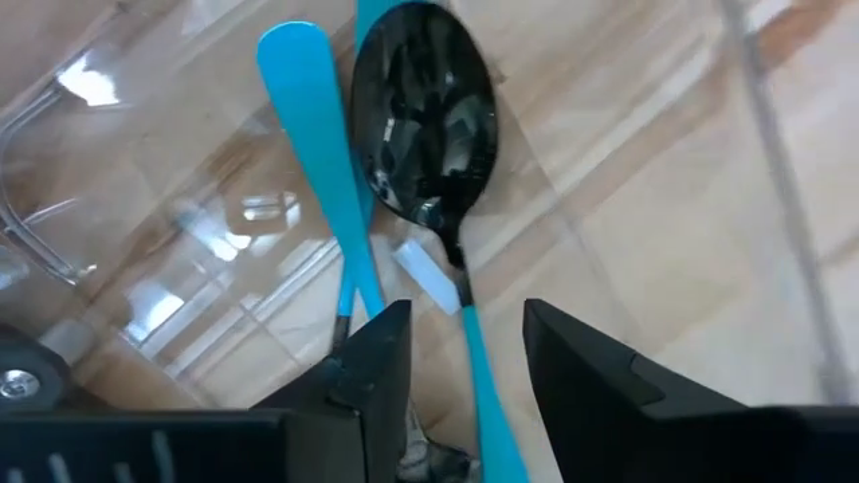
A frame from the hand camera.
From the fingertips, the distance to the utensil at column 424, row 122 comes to 6 cm.
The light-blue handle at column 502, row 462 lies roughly 12 cm from the fingertips.
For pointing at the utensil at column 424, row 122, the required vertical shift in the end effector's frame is up.
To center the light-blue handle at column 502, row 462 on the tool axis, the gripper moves 2 cm right and 10 cm down.
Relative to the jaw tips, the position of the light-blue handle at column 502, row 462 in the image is lower.
